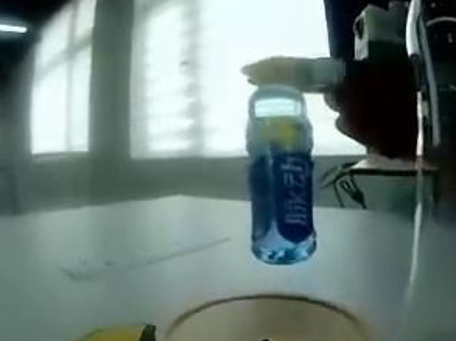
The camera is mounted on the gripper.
### Test: the blue bottle width greater than 3.9cm?
Yes

### How far is the blue bottle from me, looking through this camera (centimeters)?
31.5cm

### The length of the blue bottle is what (centimeters)?
18.1cm

